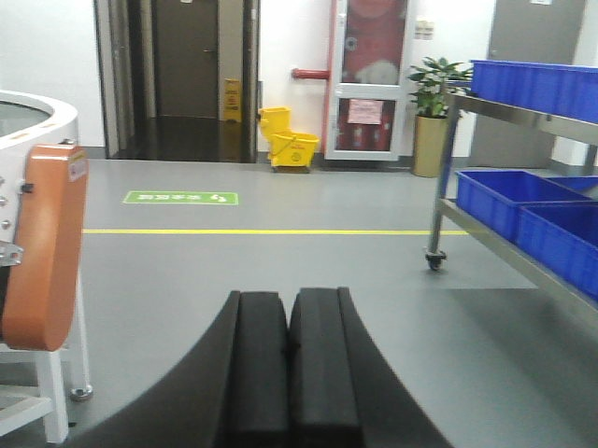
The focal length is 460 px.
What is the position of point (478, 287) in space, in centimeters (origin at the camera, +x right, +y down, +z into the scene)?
(87.8, 39.8, 217.7)

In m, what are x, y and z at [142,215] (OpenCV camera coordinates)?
(-0.943, 0.076, 2.924)

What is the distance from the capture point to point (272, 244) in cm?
257.5

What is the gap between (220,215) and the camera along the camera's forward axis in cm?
298.3

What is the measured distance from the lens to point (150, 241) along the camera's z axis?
8.370 feet

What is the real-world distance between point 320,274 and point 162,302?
755 millimetres

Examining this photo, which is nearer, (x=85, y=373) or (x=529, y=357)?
(x=85, y=373)

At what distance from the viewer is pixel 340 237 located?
269.9 cm

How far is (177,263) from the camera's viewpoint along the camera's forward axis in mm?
2306

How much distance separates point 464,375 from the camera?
62.10 inches

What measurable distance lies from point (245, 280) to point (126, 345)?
2.102 ft

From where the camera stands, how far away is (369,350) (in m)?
0.10

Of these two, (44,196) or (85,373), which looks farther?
(85,373)

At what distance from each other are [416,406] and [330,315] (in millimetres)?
26

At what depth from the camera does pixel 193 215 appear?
116.69 inches

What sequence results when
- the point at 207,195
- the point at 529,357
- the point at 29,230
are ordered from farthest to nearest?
the point at 207,195, the point at 529,357, the point at 29,230

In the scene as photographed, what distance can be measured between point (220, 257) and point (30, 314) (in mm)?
1476

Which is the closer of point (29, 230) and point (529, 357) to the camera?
point (29, 230)

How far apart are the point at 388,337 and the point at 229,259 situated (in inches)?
37.09

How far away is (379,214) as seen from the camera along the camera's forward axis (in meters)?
3.12

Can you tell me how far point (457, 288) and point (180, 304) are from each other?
1.26 m

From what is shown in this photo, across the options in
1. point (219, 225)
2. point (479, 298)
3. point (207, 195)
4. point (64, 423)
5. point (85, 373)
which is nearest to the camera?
point (64, 423)

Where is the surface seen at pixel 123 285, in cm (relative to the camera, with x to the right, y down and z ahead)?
(-75.9, 37.2, 209.3)
